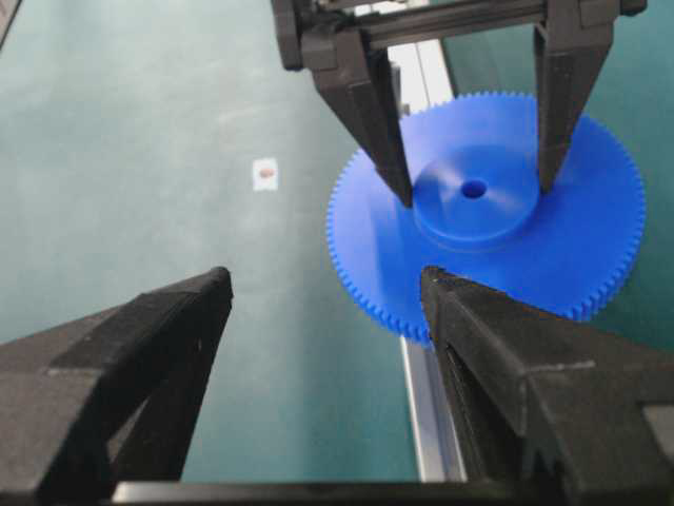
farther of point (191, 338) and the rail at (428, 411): The rail at (428, 411)
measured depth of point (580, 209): 26.9cm
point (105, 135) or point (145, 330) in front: Point (145, 330)
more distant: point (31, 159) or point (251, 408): Point (31, 159)
